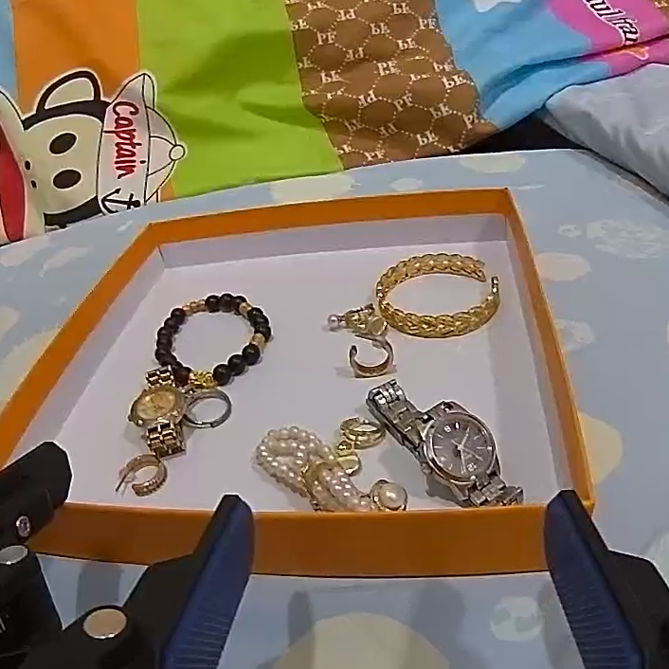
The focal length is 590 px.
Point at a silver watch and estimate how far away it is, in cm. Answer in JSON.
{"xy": [449, 441], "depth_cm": 18.6}
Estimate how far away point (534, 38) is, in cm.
48.7
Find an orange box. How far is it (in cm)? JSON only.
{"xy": [307, 256], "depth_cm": 32.2}
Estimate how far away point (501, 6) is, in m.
0.504
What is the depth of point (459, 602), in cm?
15.2
